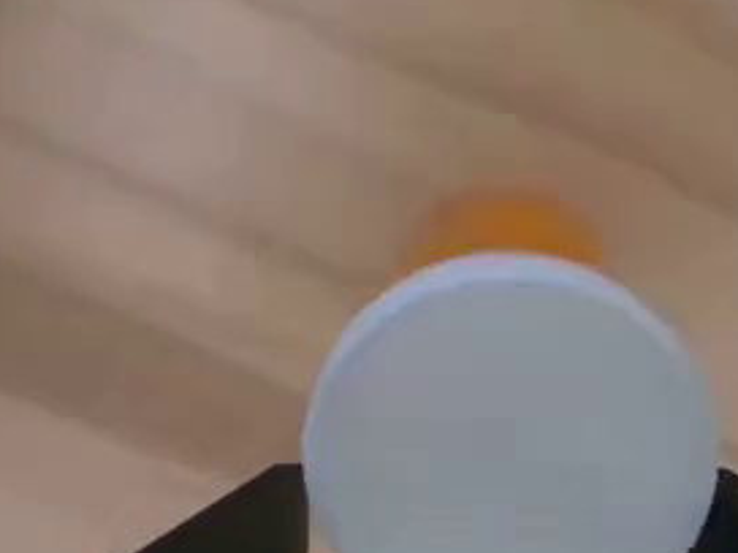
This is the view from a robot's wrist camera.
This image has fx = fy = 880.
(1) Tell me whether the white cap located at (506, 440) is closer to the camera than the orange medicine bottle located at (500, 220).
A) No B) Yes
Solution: B)
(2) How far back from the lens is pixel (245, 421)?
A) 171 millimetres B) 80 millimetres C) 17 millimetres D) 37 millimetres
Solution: A)
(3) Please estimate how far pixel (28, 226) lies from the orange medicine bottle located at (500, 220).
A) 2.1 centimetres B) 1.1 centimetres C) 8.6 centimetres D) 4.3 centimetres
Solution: C)
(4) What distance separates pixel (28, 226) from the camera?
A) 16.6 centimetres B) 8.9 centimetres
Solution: A)
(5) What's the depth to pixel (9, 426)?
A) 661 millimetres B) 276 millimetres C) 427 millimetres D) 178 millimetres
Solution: D)
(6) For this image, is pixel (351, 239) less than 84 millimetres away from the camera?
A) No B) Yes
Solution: A)
